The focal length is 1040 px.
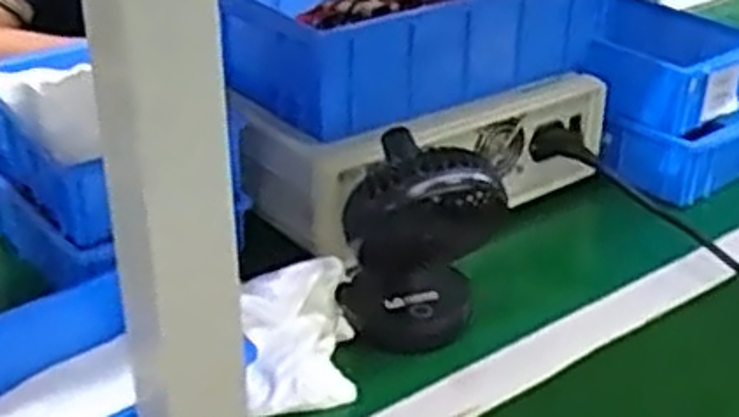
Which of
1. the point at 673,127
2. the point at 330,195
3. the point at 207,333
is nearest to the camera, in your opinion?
the point at 207,333

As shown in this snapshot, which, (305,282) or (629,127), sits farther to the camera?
(629,127)

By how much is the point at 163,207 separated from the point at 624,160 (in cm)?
52.4

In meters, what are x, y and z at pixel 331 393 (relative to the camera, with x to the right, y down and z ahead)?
(-0.022, 0.110, 0.628)

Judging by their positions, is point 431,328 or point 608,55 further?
point 608,55

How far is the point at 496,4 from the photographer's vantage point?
78.3cm

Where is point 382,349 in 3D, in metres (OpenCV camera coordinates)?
(0.009, 0.092, 0.686)

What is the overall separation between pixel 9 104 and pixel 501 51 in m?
0.365

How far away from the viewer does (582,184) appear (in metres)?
0.868

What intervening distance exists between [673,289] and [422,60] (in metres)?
0.244

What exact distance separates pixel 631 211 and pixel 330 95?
1.001 feet

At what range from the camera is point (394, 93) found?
2.487 feet

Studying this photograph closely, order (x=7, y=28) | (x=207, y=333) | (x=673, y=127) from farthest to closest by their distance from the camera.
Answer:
(x=7, y=28) > (x=673, y=127) > (x=207, y=333)

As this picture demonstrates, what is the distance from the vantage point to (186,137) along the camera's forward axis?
1.417 feet

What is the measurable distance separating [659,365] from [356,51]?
295 mm

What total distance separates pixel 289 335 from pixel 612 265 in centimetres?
33.8

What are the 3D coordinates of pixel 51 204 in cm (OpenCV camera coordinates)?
(-21.3, -0.3, 71.9)

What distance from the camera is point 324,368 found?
2.081 feet

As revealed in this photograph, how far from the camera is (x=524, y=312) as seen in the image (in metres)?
0.840

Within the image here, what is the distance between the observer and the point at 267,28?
2.507 ft

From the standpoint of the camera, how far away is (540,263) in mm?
856

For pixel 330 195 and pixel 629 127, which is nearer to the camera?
pixel 330 195

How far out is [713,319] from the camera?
695 millimetres
